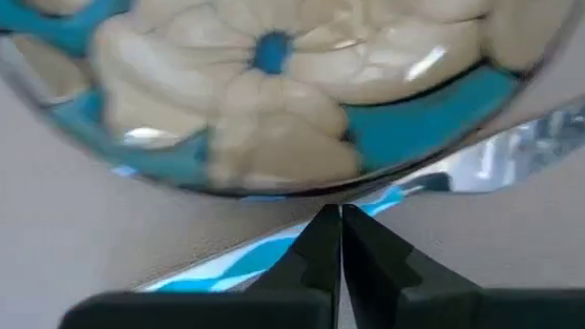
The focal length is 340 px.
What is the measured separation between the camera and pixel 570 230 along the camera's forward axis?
0.377 feet

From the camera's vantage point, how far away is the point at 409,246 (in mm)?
74

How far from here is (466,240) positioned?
11.8 cm

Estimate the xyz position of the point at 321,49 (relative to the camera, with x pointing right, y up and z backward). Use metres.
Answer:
(0.011, 0.042, -0.124)

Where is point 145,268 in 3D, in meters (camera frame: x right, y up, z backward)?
(-0.054, -0.039, -0.128)

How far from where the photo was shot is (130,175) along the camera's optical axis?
0.433 feet

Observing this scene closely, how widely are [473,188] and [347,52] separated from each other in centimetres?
6.7

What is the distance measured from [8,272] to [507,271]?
18.4 centimetres

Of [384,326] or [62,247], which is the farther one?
[62,247]

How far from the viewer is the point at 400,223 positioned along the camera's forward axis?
0.395ft

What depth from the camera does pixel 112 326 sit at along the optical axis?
0.03 meters

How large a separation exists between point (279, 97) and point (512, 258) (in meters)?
0.10

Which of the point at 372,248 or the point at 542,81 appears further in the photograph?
the point at 542,81

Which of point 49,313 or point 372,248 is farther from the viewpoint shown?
point 49,313

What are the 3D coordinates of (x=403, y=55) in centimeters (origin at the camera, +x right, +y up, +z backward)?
(4.0, 3.9, -12.0)

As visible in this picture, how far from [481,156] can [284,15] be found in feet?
0.29

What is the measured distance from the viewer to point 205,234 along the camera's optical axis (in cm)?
12.7

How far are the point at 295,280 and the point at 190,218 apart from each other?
7.7 centimetres

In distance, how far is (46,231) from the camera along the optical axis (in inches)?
5.24

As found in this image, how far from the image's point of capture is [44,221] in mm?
134

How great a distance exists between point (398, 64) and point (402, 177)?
0.132ft
